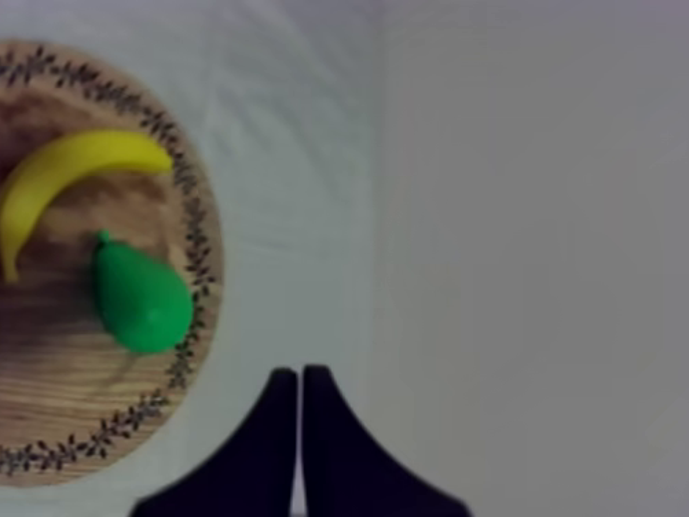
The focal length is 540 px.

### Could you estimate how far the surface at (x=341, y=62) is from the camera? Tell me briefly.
Looks like 54.1 centimeters.

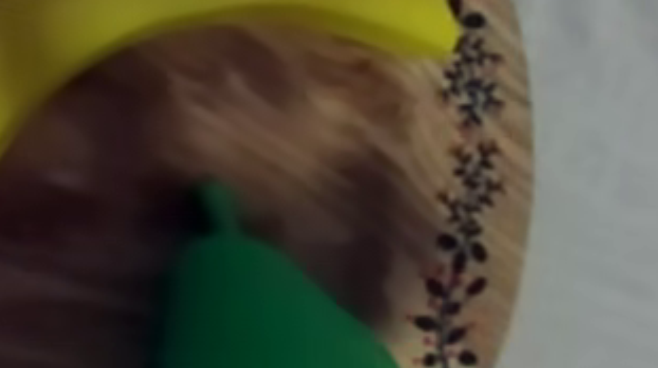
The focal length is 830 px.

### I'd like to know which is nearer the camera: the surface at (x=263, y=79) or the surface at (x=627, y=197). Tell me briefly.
The surface at (x=263, y=79), I think.

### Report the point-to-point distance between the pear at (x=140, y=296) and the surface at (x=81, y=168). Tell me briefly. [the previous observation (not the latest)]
approx 9.1 centimeters

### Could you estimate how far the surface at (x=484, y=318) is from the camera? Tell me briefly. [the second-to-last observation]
It's 50.2 centimeters away.

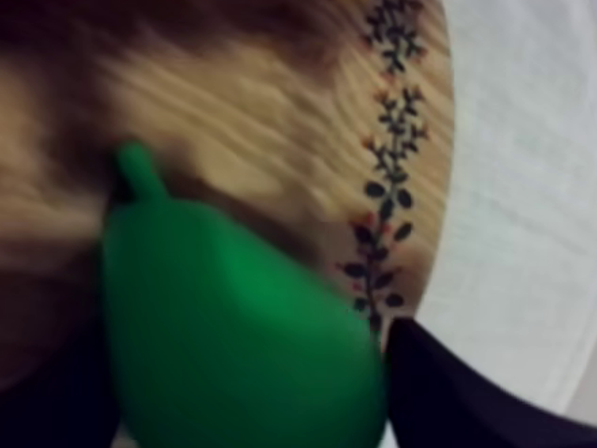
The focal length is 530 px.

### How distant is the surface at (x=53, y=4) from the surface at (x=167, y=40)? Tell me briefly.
I'd say 2.9 centimeters.

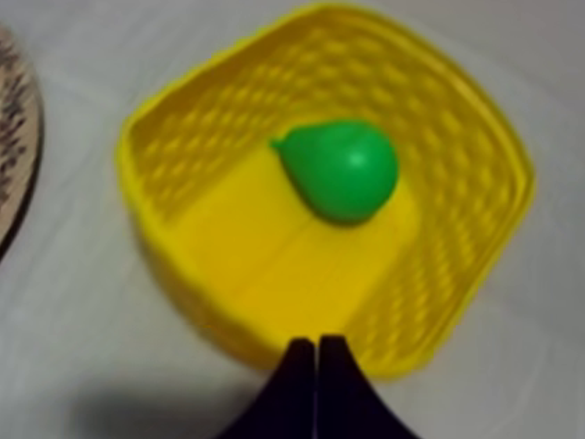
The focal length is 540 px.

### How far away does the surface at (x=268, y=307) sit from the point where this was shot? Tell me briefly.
About 32.6 centimeters.

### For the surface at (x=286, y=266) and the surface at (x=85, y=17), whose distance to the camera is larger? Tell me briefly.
The surface at (x=85, y=17) sits farther back.

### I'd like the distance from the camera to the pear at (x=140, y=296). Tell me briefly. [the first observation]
Maybe 31.7 centimeters.

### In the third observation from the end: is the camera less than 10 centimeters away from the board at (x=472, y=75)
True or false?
false

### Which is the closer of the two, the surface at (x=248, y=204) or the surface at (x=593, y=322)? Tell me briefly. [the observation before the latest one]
The nearer one is the surface at (x=248, y=204).

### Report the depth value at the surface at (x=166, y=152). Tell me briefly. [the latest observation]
Estimated at 28.5 centimeters.

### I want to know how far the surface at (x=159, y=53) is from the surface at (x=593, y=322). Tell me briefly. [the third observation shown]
Best guess: 28.6 centimeters.

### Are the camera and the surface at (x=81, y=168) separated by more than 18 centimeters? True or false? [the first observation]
true

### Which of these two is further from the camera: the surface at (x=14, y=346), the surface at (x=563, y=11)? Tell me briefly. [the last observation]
The farther one is the surface at (x=563, y=11).

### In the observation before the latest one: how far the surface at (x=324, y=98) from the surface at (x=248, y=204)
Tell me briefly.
About 3.4 centimeters apart.

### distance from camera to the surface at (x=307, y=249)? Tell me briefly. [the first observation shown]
Its depth is about 50.1 centimeters.

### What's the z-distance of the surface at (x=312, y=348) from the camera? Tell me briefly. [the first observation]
50.3 centimeters.

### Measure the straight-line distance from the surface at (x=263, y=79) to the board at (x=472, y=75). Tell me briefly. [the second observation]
Straight line: 6.0 centimeters.

